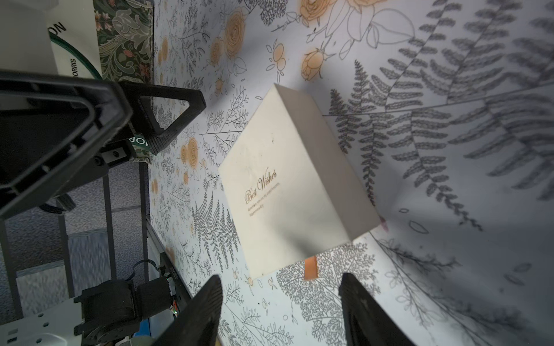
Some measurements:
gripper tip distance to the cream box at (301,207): 37 mm
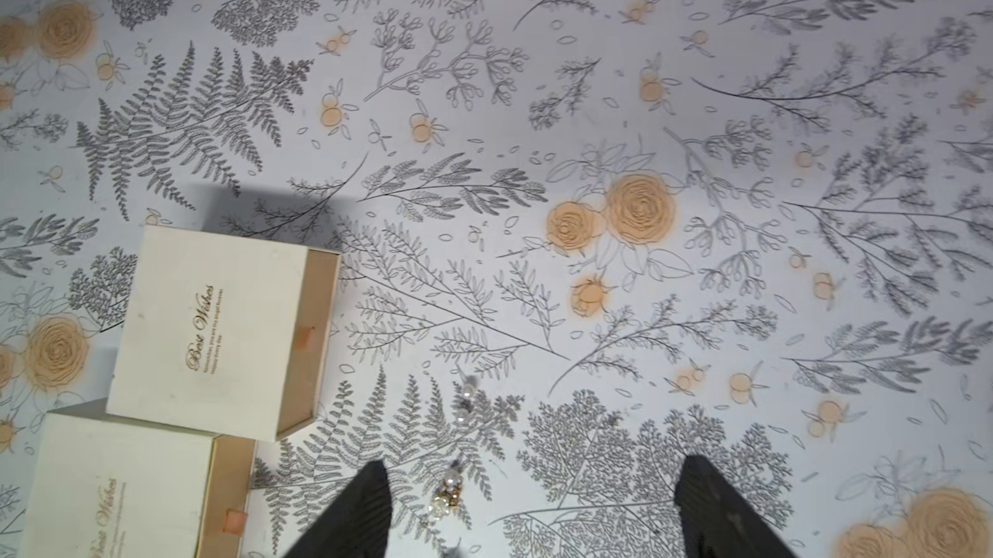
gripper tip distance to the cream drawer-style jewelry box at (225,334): 199 mm
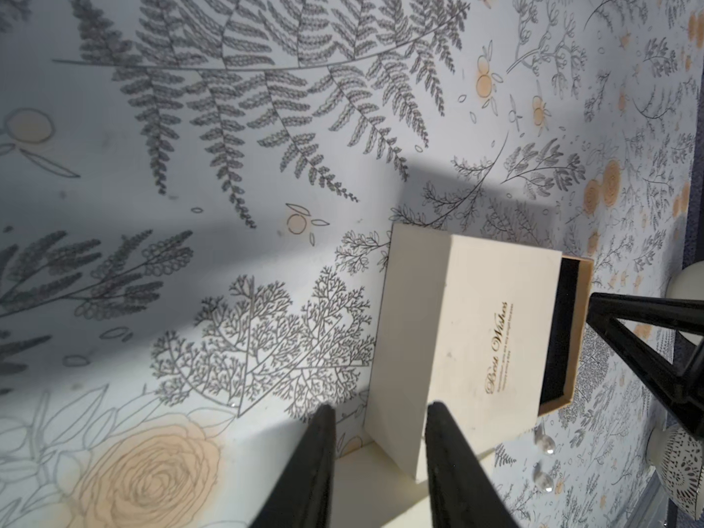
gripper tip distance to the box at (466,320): 58 mm
